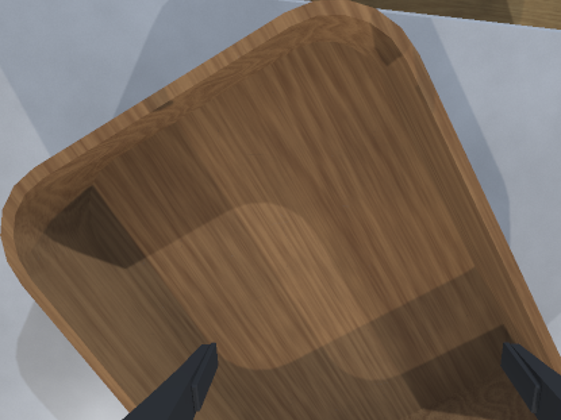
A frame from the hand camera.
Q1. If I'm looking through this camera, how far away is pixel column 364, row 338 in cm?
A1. about 24.7 cm

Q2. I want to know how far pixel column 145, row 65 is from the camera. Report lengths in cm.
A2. about 21.4 cm

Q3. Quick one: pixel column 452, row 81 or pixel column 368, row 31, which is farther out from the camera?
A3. pixel column 452, row 81

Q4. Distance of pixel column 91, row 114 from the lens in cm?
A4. about 22.4 cm

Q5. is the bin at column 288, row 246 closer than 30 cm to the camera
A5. yes

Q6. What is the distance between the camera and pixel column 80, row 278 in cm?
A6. about 20.9 cm

